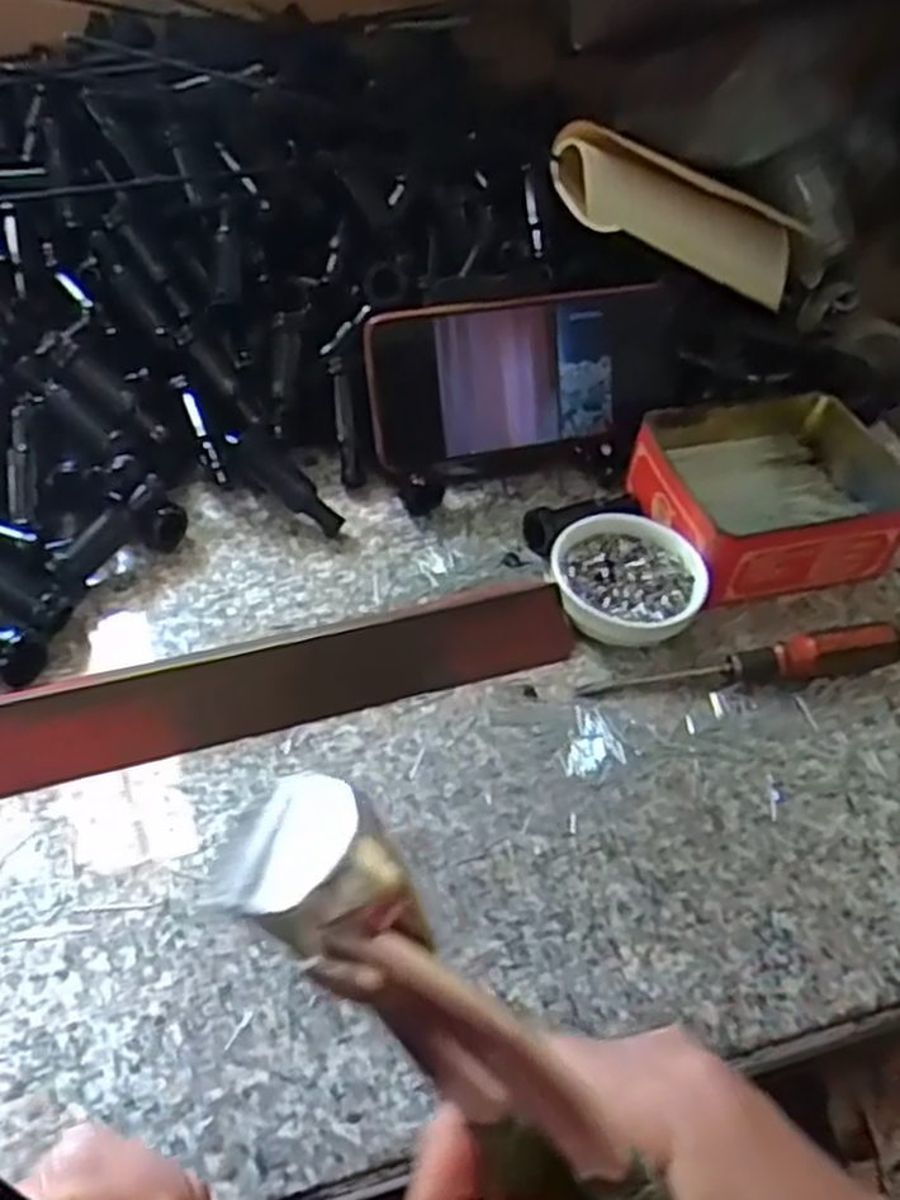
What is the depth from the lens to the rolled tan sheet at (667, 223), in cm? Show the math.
Edge pixels: (550, 154), (791, 260)
Physical span parallel to the image plane ~ 16.7 cm
Span in the image = sqrt((791 - 550)**2 + (260 - 154)**2) = 263 px
Focal length ~ 910 px
Depth = focal length * physical span / span in the image = 910 * 16.7 / 263 = 57.8 cm
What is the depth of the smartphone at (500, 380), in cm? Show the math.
Edge pixels: (369, 401), (674, 368)
Physical span parallel to the image plane ~ 16.0 cm
Span in the image = sqrt((674 - 369)**2 + (401 - 368)**2) = 307 px
Depth = focal length * physical span / span in the image = 910 * 16.0 / 307 = 47.4 cm
